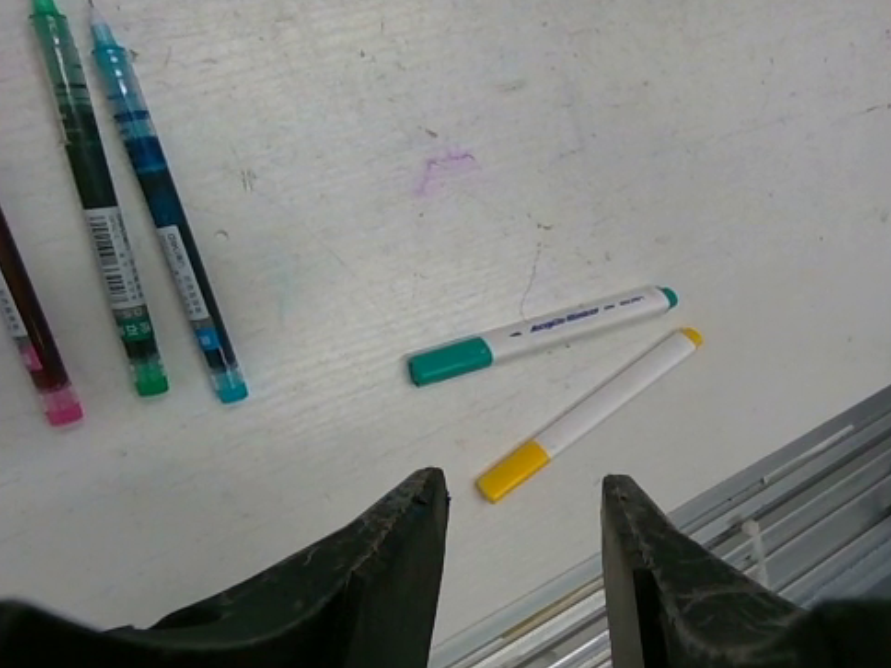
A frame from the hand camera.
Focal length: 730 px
Which way, and how far, should the hand shift sideways to be centered on the blue-ended pen @ 129,111? Answer: Left: 0.117 m.
Does the green-ended pen @ 59,56 appear on the left or right relative to the tool tip? Answer: Left.
How far left/right must the TCP travel to sit in line with the teal-capped white pen @ 461,356? Answer: Left: 0.029 m.
Along the approach axis only, how far from the fingertips to the teal-capped white pen @ 461,356? Answer: Roughly 0.110 m.
